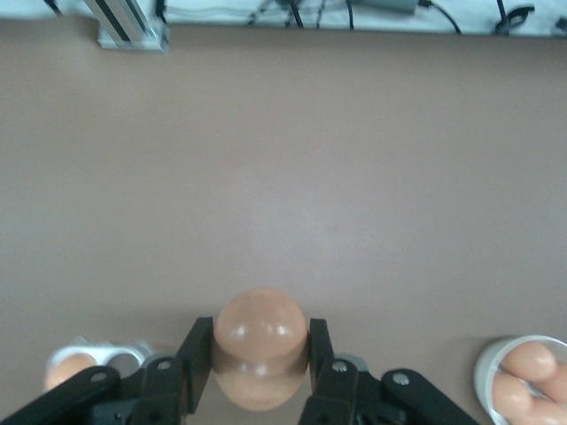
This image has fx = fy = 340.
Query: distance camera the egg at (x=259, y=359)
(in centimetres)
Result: 13.1 centimetres
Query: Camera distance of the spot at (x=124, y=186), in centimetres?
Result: 43.0 centimetres
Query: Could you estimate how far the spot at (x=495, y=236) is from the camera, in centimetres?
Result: 42.6 centimetres
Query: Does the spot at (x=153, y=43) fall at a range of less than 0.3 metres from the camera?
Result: no
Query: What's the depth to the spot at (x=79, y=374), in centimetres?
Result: 10.9 centimetres
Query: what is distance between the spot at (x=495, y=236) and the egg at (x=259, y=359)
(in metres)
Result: 0.403 metres
